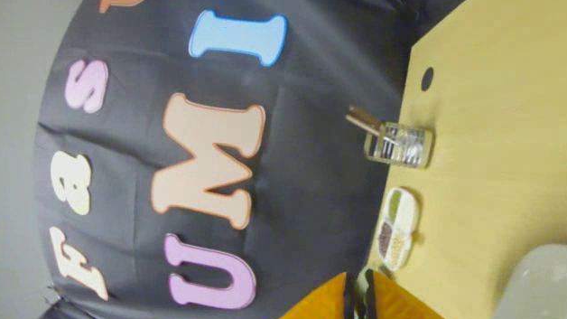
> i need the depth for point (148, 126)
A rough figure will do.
Close to 88 centimeters.
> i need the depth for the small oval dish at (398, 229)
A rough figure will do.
Close to 54 centimeters.
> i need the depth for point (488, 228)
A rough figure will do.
Close to 28 centimeters.
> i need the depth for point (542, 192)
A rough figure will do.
Close to 20 centimeters.
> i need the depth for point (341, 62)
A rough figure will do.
Close to 79 centimeters.
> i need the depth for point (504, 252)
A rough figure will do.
Close to 23 centimeters.
